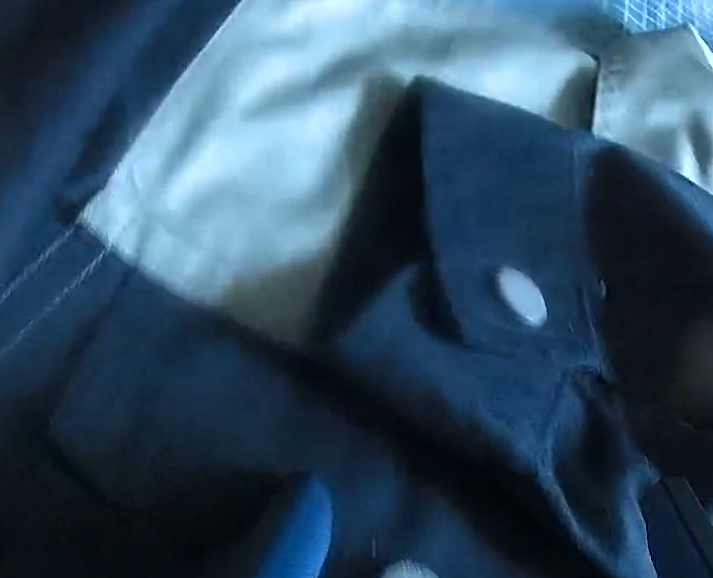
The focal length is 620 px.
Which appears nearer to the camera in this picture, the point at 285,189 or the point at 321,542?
the point at 321,542

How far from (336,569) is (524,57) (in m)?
0.188

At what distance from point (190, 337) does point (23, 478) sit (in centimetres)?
4.8

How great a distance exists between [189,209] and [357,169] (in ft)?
0.158

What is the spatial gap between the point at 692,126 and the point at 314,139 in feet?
0.553

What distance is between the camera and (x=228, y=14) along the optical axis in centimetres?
17.2

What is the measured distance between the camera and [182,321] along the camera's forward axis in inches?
5.24

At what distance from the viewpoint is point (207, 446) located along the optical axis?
0.401 ft

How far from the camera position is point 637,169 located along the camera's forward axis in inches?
6.38

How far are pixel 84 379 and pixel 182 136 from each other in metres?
0.067

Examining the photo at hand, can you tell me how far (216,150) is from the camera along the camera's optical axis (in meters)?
0.155

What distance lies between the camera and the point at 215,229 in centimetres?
14.6

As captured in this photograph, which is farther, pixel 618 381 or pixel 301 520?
pixel 618 381

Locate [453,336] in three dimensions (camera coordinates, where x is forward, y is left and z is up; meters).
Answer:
(0.139, -0.022, -0.011)

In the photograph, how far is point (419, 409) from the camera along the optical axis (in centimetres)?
13.1

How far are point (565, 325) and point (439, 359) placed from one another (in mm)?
36

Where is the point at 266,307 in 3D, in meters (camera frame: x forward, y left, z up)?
(0.142, 0.021, -0.004)

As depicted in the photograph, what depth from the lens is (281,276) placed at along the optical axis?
0.147 m

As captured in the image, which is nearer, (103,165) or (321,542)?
(321,542)

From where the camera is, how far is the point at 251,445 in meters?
0.125

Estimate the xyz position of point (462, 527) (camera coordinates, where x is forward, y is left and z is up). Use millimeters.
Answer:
(130, -22, -54)
